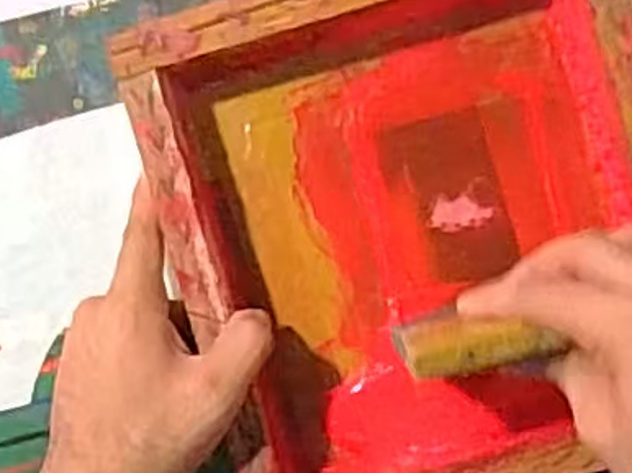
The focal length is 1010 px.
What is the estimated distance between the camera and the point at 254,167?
52.1cm

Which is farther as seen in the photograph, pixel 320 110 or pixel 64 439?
pixel 320 110

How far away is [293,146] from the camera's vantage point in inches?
20.54

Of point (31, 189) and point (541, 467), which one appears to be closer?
point (541, 467)

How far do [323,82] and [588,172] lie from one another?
0.465 ft

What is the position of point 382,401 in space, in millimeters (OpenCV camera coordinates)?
(34, 84, 512)

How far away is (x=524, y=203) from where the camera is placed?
1.690 ft

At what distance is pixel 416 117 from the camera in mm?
518

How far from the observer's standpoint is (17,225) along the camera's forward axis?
53.1 centimetres

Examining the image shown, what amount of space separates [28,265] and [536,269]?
10.48 inches

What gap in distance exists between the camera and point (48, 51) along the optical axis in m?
0.537

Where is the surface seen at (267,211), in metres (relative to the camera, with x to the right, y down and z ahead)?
(-0.025, -0.013, 0.520)

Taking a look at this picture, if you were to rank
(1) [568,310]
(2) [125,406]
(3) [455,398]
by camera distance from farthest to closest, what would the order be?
1. (3) [455,398]
2. (2) [125,406]
3. (1) [568,310]

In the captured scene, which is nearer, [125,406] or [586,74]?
[125,406]

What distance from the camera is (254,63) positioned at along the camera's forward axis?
51.9 centimetres

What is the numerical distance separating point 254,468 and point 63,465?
0.089m

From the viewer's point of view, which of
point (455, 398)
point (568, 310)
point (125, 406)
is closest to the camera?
point (568, 310)

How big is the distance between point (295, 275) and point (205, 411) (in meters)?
0.101

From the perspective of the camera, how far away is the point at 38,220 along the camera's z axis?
532 mm

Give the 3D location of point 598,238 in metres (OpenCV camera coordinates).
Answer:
(0.118, 0.001, 0.425)

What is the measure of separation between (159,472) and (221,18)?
21.4 centimetres

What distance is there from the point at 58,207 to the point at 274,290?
0.124 metres

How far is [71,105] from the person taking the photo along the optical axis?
536 mm
